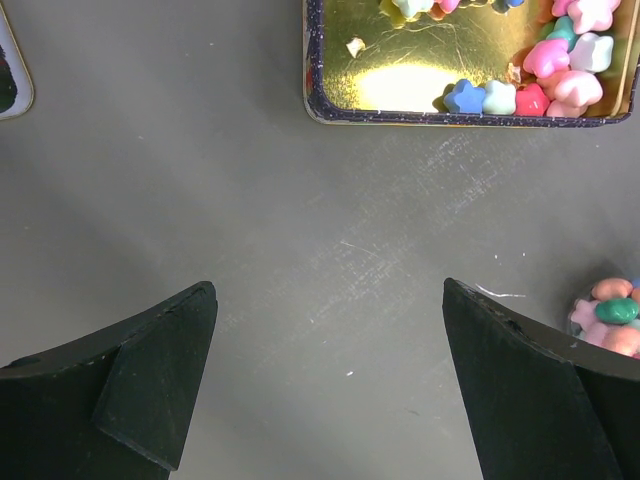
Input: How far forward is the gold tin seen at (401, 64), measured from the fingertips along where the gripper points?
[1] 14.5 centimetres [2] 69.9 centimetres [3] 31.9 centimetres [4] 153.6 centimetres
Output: 1
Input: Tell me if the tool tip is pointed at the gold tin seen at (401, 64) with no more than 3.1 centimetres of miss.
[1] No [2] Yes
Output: 1
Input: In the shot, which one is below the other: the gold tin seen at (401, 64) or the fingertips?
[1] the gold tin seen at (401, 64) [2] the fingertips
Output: 2
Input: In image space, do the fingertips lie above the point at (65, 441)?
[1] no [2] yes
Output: 2
